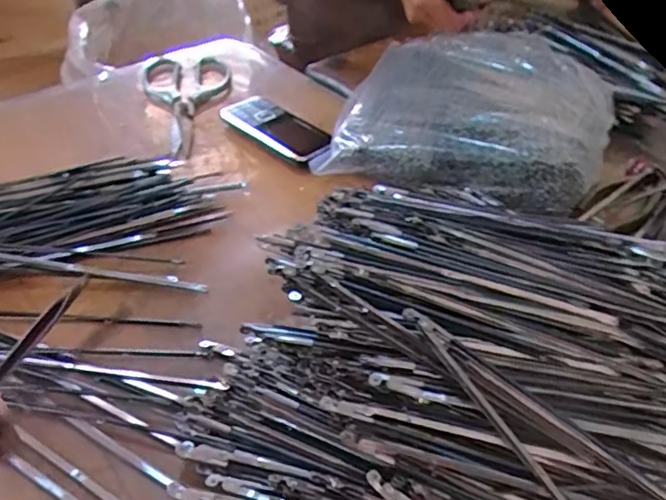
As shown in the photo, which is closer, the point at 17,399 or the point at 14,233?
the point at 17,399

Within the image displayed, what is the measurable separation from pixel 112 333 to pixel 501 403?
248 millimetres

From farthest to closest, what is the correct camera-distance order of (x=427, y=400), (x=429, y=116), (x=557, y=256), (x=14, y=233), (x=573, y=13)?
(x=573, y=13) > (x=429, y=116) > (x=14, y=233) > (x=557, y=256) > (x=427, y=400)

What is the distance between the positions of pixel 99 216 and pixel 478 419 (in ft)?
1.029

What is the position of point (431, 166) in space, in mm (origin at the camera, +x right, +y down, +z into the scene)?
(84, -72, 477)

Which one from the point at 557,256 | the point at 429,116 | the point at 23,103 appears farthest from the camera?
the point at 23,103

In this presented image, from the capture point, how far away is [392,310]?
0.313 meters

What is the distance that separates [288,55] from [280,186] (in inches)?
23.90

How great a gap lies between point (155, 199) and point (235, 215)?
2.56 inches

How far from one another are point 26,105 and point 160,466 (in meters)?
0.457

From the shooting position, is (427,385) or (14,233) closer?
(427,385)

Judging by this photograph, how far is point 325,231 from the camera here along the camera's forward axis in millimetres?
340

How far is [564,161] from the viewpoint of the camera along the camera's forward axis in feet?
1.445

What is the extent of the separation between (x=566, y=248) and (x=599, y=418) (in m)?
0.096

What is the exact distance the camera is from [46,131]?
2.084 ft

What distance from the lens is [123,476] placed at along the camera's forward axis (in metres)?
0.296

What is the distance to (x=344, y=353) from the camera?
0.984ft

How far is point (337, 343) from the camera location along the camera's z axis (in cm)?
30.2

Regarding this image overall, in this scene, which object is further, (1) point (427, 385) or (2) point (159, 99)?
(2) point (159, 99)

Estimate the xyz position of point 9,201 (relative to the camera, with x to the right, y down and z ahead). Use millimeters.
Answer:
(-249, -38, 429)

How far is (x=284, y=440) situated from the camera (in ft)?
0.966

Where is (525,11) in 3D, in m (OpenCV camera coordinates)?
(0.255, -0.316, 0.738)

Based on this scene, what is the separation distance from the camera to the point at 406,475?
0.875 feet
